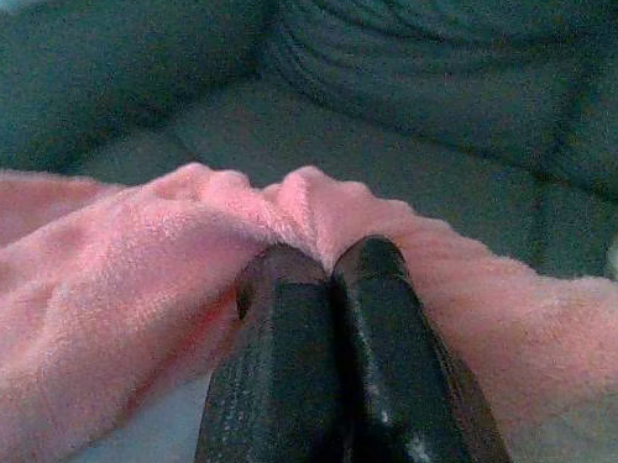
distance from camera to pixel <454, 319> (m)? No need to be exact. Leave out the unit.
0.09
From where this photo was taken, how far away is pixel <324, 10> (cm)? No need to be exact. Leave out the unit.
71
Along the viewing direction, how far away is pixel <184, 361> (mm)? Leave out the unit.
93
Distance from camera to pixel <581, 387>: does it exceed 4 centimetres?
yep
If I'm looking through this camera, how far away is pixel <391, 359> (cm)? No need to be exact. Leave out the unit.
6
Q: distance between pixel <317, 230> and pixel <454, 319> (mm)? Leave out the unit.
31
